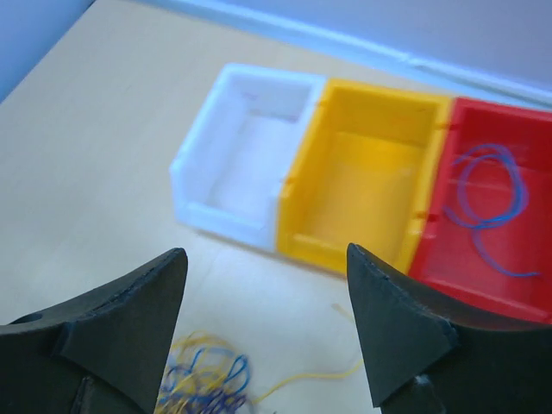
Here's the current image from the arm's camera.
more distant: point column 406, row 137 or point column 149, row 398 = point column 406, row 137
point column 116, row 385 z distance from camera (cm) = 8.3
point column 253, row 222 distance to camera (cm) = 34.1
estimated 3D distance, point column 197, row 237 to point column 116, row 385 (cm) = 31.8
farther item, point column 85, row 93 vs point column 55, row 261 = point column 85, row 93
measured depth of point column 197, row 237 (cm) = 39.7
